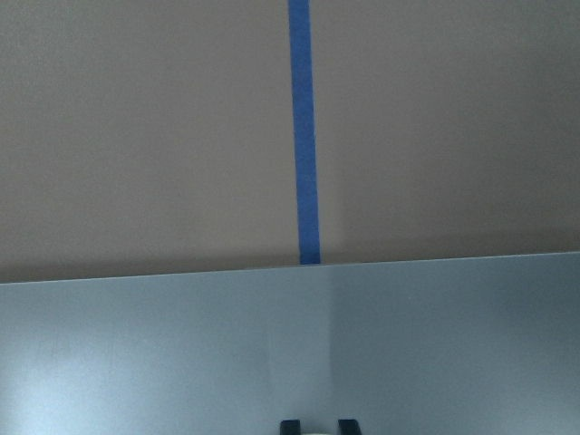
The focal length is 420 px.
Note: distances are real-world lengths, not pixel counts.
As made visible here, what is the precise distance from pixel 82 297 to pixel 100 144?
0.071m

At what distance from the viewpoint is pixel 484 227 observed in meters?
0.203

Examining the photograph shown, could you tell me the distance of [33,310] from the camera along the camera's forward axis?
0.190m

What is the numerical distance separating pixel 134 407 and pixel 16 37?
0.178m

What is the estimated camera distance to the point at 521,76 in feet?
0.667

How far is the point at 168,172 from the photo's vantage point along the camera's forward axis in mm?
197

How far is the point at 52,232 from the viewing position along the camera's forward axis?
195mm

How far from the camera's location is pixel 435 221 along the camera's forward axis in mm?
202

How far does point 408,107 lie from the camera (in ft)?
0.660

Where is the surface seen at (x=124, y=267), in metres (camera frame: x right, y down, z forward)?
(-0.077, 0.022, 0.196)

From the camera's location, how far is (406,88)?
0.201m

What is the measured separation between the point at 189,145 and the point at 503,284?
6.33 inches

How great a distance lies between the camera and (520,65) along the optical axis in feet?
0.667

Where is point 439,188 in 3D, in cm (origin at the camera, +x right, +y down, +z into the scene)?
(7.2, -1.5, 20.2)

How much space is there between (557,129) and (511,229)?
5.4cm

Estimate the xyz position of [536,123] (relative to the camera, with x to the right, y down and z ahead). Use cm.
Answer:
(12.0, -4.7, 20.4)

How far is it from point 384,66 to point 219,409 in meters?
0.178

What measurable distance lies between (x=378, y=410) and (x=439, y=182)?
0.365ft
